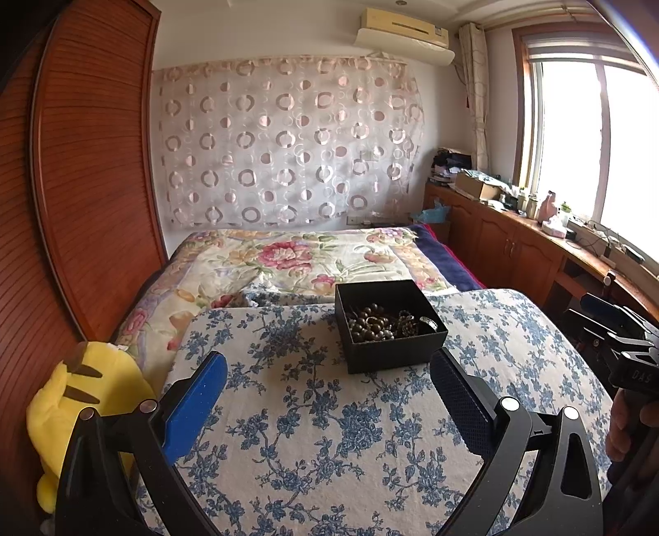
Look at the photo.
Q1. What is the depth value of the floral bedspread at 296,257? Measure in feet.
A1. 4.0 feet

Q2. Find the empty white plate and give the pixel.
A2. Not visible

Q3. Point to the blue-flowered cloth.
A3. 314,445

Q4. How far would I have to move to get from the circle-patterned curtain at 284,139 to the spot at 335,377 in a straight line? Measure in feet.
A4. 6.5 feet

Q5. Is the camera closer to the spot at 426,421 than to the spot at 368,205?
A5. Yes

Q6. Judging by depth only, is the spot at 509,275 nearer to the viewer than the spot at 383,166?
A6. Yes

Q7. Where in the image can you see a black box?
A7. 390,325

